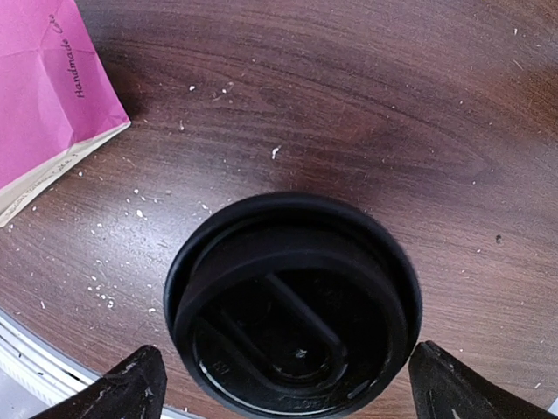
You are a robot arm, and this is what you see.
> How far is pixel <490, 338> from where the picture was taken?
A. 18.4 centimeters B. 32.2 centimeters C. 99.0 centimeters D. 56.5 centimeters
A.
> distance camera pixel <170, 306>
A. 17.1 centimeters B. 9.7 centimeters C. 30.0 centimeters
B.
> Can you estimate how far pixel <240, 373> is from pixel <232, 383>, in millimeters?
5 millimeters
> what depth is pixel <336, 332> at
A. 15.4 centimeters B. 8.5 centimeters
B.
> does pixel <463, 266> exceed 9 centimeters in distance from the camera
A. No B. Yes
B.
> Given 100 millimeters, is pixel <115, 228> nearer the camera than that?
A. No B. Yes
A.
